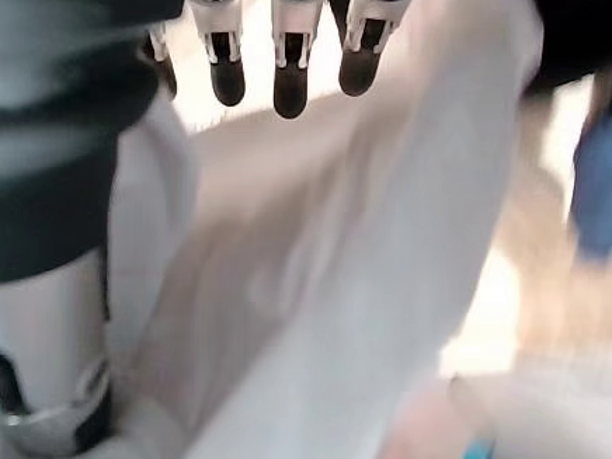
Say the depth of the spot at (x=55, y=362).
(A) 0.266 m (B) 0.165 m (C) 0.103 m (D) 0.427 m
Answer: C
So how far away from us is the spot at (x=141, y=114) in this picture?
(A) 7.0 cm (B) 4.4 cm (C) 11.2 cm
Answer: A
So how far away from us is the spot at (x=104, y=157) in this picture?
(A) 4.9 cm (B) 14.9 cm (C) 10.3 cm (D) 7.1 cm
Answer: D
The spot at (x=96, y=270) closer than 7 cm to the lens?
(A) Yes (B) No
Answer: B
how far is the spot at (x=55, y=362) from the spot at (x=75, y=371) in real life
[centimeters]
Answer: 0.6 cm
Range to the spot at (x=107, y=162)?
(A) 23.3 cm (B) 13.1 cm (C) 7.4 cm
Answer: C
